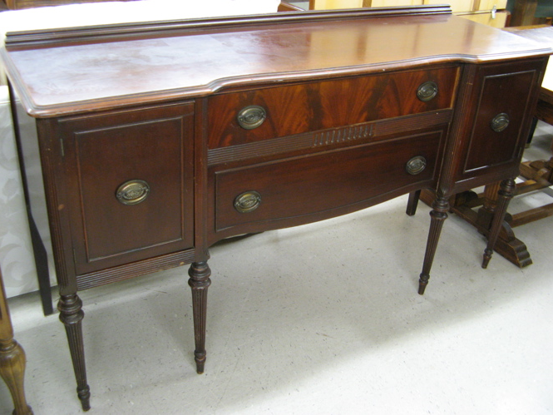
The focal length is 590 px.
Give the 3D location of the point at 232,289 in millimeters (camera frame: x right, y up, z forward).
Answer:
(-163, -302, 2170)

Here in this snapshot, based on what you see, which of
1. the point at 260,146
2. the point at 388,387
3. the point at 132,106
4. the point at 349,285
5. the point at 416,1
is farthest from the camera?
the point at 416,1

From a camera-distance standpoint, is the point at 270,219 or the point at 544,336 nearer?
the point at 270,219

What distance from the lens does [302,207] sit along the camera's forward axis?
1.69 metres

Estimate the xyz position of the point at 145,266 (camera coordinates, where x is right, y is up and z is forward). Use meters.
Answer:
(-0.34, -0.15, 1.52)

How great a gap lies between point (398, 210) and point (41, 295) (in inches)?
61.6

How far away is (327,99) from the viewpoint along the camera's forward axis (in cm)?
155

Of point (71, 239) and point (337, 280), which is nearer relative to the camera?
point (71, 239)

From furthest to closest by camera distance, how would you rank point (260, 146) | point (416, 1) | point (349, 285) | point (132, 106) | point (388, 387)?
point (416, 1)
point (349, 285)
point (388, 387)
point (260, 146)
point (132, 106)

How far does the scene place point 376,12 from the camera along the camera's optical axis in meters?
2.08

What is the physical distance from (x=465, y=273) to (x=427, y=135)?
0.77 meters

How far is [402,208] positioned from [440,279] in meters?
0.51

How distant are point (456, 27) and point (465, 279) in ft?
3.12

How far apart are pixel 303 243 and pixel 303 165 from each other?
2.85 feet

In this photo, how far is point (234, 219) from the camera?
160 cm

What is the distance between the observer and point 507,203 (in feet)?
7.24

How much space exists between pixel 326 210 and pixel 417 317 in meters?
0.63

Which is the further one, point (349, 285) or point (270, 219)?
point (349, 285)

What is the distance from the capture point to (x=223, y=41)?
1.69 meters

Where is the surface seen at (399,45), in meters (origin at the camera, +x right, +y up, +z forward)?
(0.37, 0.49, 1.77)

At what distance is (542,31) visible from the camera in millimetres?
2739

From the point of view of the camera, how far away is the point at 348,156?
5.53 feet

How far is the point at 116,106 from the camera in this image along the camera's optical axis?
49.2 inches
